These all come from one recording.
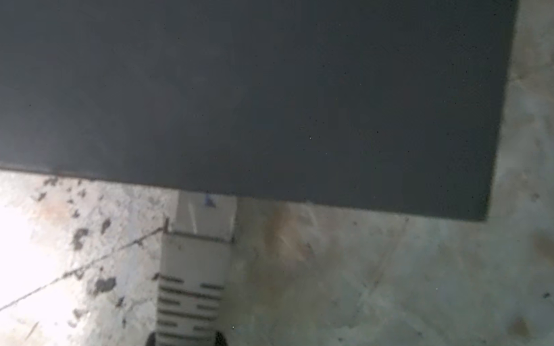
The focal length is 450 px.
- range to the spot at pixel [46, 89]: 2.7 inches.
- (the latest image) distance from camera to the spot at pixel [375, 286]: 4.4 inches.
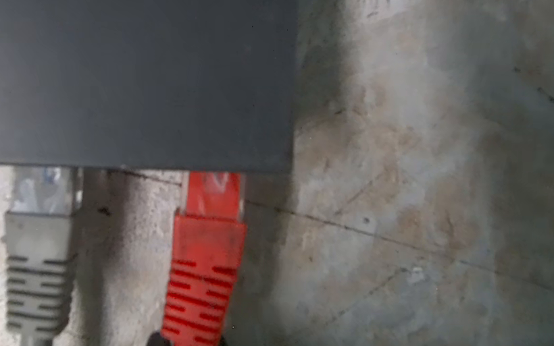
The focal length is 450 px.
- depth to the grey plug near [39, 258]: 3.2 inches.
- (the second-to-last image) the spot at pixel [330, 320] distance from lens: 4.4 inches.
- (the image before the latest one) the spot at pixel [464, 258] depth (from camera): 4.4 inches.
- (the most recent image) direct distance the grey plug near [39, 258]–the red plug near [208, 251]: 1.2 inches.
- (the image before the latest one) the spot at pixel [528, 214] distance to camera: 4.4 inches.
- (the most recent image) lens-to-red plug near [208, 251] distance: 3.4 inches.
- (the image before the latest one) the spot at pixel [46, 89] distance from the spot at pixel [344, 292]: 2.9 inches.
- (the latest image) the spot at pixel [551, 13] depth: 4.3 inches.
